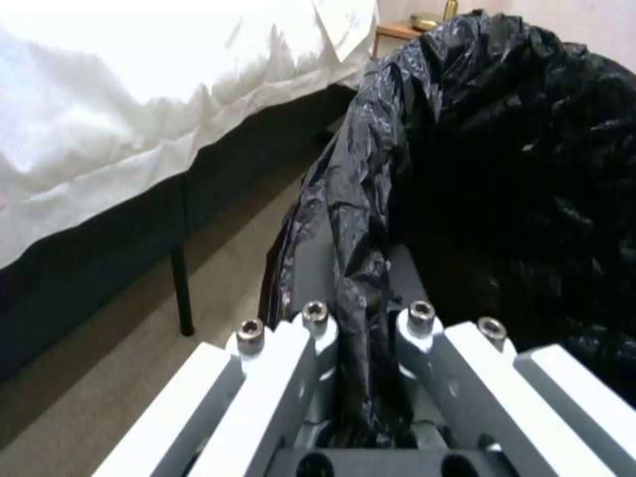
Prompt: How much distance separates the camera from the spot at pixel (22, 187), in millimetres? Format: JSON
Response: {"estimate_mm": 293}

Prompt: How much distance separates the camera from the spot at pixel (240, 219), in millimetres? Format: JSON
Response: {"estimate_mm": 1006}

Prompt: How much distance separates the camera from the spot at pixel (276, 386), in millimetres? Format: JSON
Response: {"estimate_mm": 72}

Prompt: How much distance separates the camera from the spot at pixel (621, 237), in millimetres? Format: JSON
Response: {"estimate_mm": 175}

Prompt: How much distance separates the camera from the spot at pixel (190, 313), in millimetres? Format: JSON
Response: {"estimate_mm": 675}

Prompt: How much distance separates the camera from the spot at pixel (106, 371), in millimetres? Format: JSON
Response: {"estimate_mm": 606}

